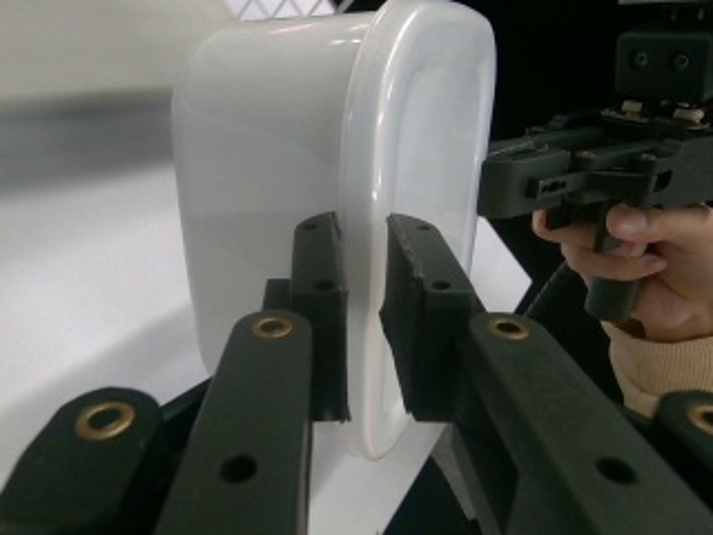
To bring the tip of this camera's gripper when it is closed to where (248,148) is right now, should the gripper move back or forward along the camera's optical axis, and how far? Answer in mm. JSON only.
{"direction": "forward", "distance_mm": 33}

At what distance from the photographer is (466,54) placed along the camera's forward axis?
16.6cm

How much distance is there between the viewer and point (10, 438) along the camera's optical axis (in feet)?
0.574

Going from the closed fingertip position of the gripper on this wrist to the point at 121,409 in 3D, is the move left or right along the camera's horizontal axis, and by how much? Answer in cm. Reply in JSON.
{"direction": "left", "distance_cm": 2.8}

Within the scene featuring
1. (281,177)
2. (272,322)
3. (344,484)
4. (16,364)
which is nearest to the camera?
(272,322)

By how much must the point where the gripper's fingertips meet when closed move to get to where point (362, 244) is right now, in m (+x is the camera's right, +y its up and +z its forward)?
(0.003, 0.001, 0.014)

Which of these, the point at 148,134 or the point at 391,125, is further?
the point at 148,134

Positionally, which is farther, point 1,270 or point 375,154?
point 1,270

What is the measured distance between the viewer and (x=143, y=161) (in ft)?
0.925

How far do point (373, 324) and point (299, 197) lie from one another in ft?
0.135

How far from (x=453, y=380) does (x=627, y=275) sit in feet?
0.679

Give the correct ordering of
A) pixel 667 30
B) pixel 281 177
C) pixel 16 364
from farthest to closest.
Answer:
pixel 667 30 > pixel 16 364 > pixel 281 177

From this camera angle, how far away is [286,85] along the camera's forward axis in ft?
0.427

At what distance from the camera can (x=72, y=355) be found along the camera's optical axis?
205 mm

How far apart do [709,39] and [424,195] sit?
0.141 meters

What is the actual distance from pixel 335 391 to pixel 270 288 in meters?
0.023

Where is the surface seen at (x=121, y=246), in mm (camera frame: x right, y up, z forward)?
(-123, 11, 245)

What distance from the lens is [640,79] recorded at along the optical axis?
237 mm

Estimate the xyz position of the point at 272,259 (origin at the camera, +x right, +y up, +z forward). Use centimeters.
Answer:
(-2.7, 0.2, 15.4)

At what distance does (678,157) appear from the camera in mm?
196

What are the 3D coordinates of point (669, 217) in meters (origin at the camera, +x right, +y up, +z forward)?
(0.137, 0.022, 0.218)

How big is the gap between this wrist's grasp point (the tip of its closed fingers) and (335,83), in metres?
0.045

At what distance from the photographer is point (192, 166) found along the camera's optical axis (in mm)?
158

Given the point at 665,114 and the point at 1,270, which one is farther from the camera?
the point at 665,114

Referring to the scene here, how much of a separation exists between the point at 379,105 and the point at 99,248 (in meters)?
0.186

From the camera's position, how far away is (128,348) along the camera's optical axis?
223mm

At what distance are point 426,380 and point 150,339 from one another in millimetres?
185
